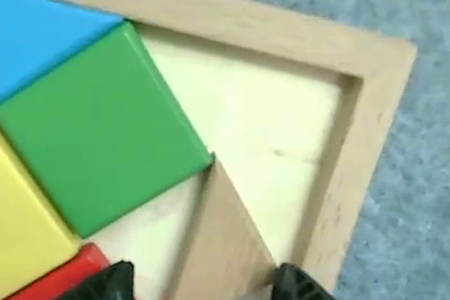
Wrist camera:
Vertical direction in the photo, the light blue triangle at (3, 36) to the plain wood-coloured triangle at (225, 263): down.
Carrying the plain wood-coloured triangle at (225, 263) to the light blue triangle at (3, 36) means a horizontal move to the left in the frame.
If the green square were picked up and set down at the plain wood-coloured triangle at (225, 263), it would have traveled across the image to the right.
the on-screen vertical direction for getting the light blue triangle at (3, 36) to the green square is down
